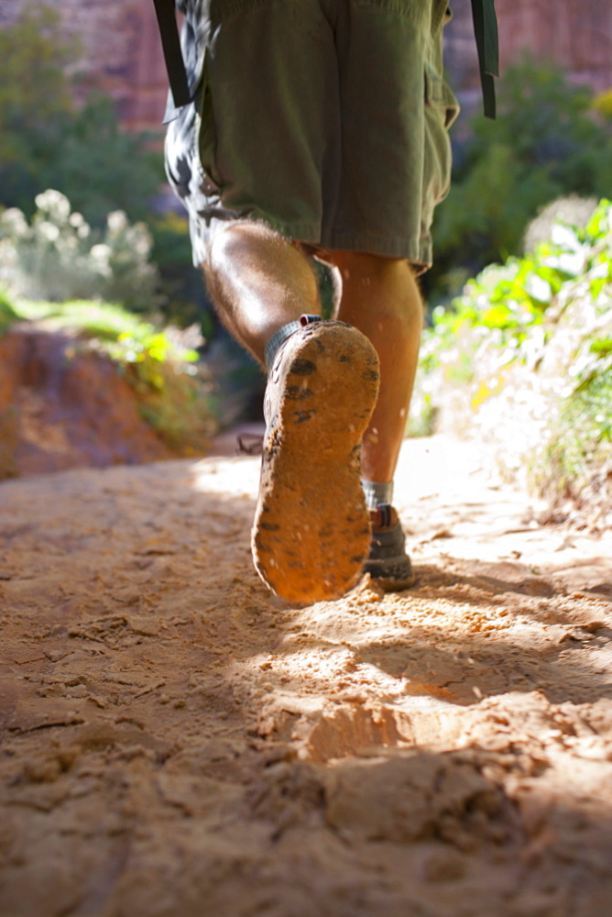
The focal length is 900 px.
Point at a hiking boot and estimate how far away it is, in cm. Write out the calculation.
Position in the image: (314, 462)
Edge pixels: (303, 602), (328, 322)
Size in pixels = sqrt((328 - 303)^2 + (602 - 322)^2) = 281 px
Real size ≈ 27.8 cm
Depth = focal length * real size / size in pixels = 900 * 27.8 / 281 = 89.0 cm
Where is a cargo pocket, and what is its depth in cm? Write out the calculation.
Position in the image: (436, 139)
Edge pixels: (431, 216), (440, 77)
Size in pixels = sqrt((440 - 431)^2 + (216 - 77)^2) = 139 px
Real size ≈ 18.3 cm
Depth = focal length * real size / size in pixels = 900 * 18.3 / 139 = 118.5 cm
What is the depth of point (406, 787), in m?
0.67
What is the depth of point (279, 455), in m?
0.89
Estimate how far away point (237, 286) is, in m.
0.99
